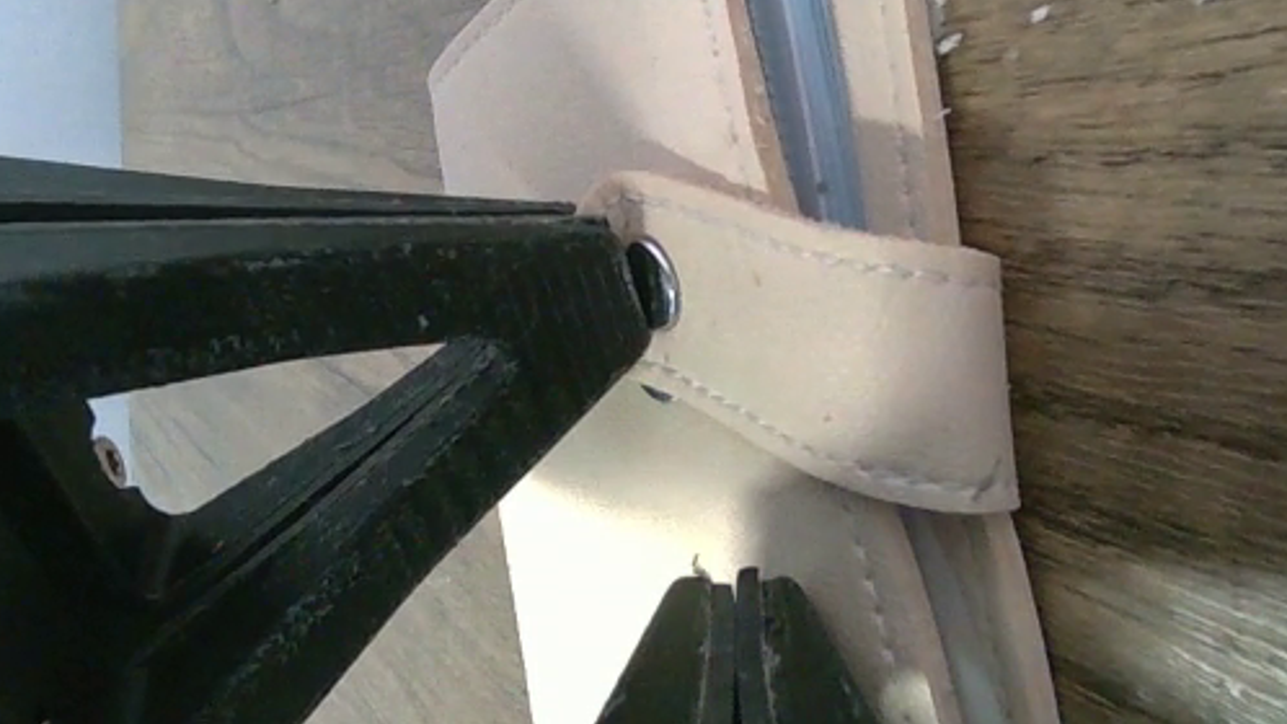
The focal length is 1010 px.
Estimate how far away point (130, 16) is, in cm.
45.2
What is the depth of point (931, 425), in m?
0.08
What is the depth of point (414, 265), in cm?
8.9
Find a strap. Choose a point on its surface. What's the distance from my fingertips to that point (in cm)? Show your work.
Where the fingertips would meet: at (735, 638), depth: about 9.5 cm
Strap: at (846, 350), depth: about 8.3 cm
Forward = object depth - fingertip depth = 8.3 - 9.5 = -1.2 cm
Right of the fingertips: about 0.9 cm
Down from the fingertips: about -2.8 cm
Total distance = sqrt(forward^2 + right^2 + down^2) = sqrt((-1.2)^2 + 0.9^2 + (-2.8)^2) = 3.2 cm
